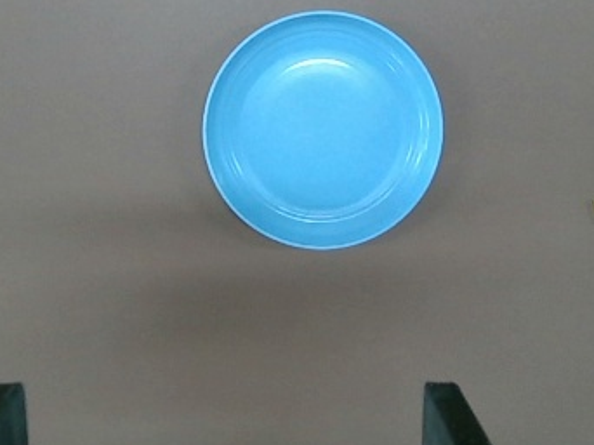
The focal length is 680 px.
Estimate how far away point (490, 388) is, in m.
0.608
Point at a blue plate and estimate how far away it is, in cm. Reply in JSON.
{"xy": [325, 129], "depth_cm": 57.1}
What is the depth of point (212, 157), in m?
0.556
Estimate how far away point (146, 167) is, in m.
0.580
